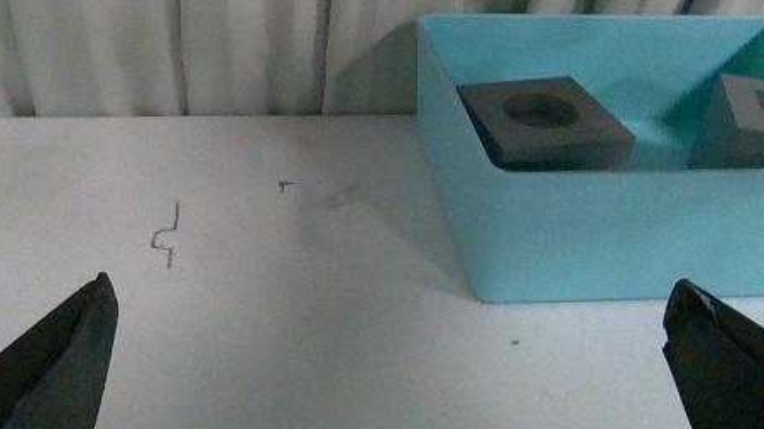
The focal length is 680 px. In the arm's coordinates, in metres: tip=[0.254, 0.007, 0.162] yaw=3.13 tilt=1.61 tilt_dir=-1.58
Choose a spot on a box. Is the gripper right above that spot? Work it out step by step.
Box: pixel (589, 230)
Spot straight below the gripper: below the picture
Offset right in the picture: about 0.151 m
Offset up in the picture: about 0.235 m
Picture right, in the arm's axes = (cos(yaw), sin(yaw)) = (cos(3.13), sin(3.13)) = (-1.000, 0.012)
Picture up, in the arm's axes = (-sin(yaw), cos(yaw)) = (-0.012, -1.000)
Move = offset right * picture right + offset up * picture up = 0.151 * (-1.000, 0.012) + 0.235 * (-0.012, -1.000) = (-0.154, -0.233) m
New position = tip + move = (0.254, 0.007) + (-0.154, -0.233) = (0.100, -0.226) m
Distance to move = sqrt((-0.154)^2 + (-0.233)^2) = 0.279 m
Lined up (within 0.02 m)? 0.279 >= 0.02, so no
